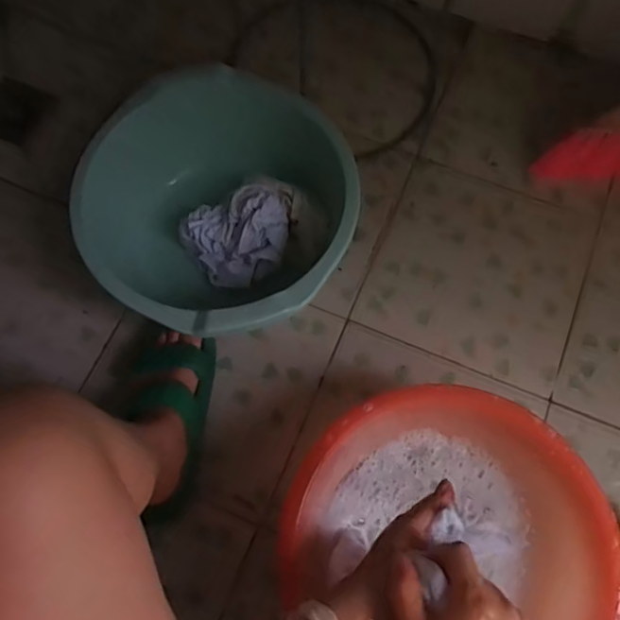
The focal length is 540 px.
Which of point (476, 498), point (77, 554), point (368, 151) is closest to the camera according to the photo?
point (77, 554)

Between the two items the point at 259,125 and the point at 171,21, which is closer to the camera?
the point at 259,125

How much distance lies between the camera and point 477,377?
751 mm

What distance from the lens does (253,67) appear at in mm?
1009

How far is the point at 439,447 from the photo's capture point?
696 millimetres

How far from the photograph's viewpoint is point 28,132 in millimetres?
908

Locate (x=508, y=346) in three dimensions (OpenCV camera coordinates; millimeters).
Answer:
(282, 52, 772)

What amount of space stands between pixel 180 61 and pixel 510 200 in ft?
2.065

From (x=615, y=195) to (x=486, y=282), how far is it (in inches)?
10.59

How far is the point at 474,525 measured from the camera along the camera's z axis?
1.460ft

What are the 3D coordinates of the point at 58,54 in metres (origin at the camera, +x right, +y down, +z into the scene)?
(-0.509, -0.516, 1.097)

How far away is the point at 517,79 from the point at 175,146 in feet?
1.918

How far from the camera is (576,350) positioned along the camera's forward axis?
30.35 inches

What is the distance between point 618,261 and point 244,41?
2.402 ft

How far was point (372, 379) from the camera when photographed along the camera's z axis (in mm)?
759

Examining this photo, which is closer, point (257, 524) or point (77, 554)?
point (77, 554)

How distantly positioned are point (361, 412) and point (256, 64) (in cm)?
71.1

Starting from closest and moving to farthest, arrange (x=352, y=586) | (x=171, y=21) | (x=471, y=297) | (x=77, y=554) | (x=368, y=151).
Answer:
(x=77, y=554) < (x=352, y=586) < (x=471, y=297) < (x=368, y=151) < (x=171, y=21)

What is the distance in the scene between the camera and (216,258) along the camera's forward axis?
0.795 metres

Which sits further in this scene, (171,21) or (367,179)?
(171,21)

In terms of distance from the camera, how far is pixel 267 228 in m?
0.758

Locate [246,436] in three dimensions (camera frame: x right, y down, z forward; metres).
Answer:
(-0.086, 0.170, 0.733)

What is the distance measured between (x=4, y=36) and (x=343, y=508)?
100.6 centimetres
